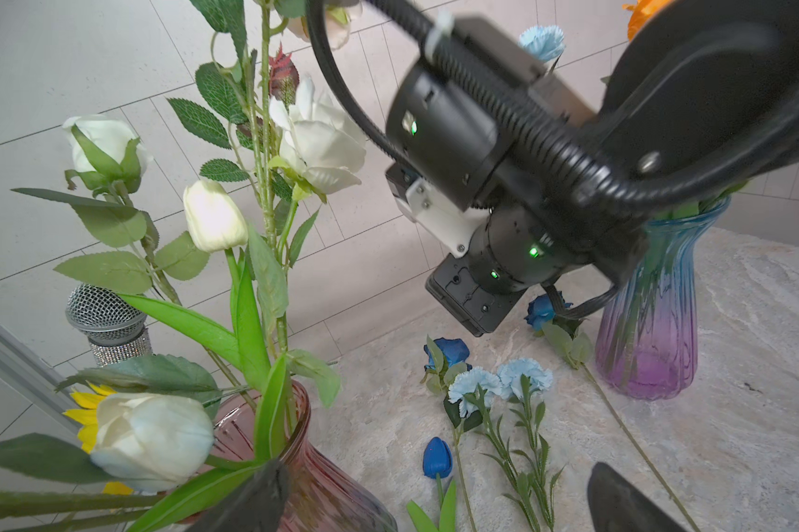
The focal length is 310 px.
**Question:** How close are the fingertips to the tulip bud, distance-wise?
**Answer:** Around 302 mm to the tulip bud.

